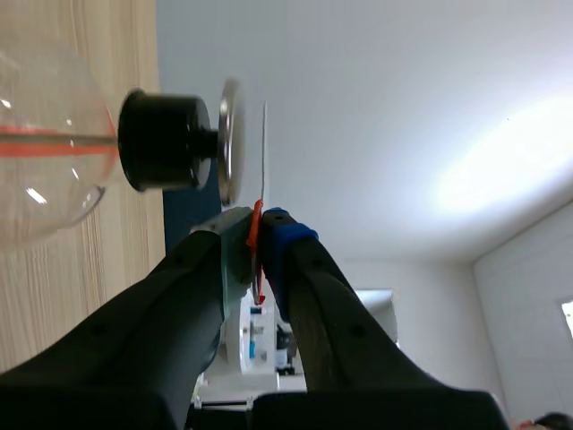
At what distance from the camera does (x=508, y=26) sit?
40.43 inches

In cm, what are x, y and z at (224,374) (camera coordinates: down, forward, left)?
(111.7, 241.7, 46.7)

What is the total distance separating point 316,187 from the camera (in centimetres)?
187.4

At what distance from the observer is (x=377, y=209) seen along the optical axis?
81.35 inches

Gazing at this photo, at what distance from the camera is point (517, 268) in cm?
232.9

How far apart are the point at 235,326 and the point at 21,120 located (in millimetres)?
2320

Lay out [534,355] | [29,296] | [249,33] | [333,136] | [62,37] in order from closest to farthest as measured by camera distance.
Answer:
[29,296]
[62,37]
[249,33]
[333,136]
[534,355]

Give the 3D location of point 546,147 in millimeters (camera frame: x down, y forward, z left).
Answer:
(-287, 1515, -1117)

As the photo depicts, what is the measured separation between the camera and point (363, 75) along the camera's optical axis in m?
1.195

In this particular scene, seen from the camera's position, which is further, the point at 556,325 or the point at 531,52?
the point at 556,325

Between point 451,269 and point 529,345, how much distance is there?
2.558 ft

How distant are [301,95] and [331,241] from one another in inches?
55.40

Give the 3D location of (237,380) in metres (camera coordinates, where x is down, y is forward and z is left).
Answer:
(1.149, 2.392, 0.370)

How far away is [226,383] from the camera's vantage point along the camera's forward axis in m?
2.391

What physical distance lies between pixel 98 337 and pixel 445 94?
1.419 meters

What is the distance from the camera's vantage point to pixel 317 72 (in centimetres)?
118.3

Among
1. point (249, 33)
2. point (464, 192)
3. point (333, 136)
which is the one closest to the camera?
point (249, 33)

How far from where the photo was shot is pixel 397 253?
2.697 metres

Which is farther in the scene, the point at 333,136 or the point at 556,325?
the point at 556,325

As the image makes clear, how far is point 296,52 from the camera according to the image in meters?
1.111

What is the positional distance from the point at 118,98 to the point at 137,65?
72 millimetres

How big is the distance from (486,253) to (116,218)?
2835 mm

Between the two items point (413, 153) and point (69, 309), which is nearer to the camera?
point (69, 309)
